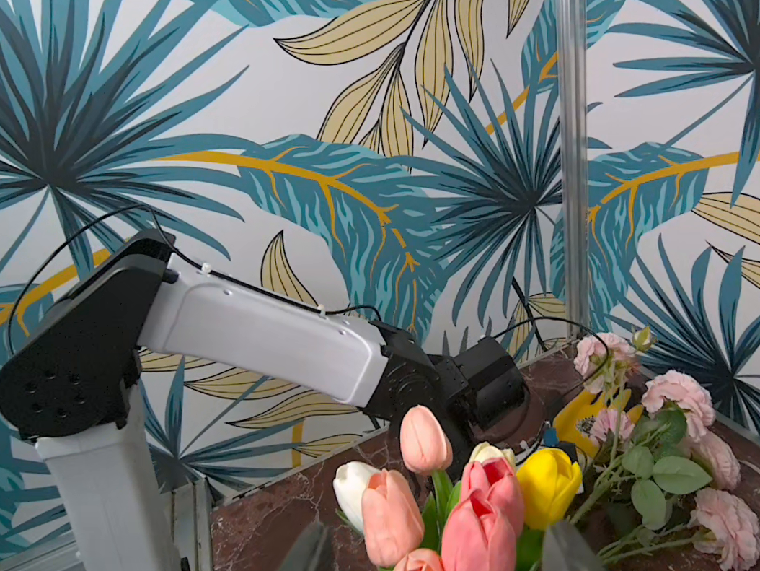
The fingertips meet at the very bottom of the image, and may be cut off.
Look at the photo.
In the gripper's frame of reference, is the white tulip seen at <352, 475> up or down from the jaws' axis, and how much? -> 6.2 inches down.
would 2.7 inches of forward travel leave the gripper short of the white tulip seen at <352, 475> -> Yes.
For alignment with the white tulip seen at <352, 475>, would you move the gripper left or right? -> Left.
